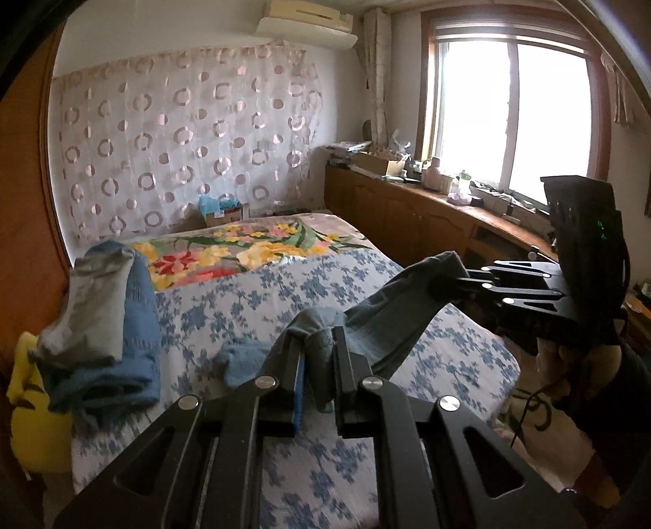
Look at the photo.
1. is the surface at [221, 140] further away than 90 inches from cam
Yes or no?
No
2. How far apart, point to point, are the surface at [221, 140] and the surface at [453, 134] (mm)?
Approximately 1777 millimeters
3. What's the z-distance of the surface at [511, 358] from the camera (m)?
Approximately 0.315 meters
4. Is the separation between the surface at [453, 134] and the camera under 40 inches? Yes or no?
No
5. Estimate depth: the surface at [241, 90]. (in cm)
Approximately 146.0 centimeters
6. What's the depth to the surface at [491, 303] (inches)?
Approximately 5.9 inches
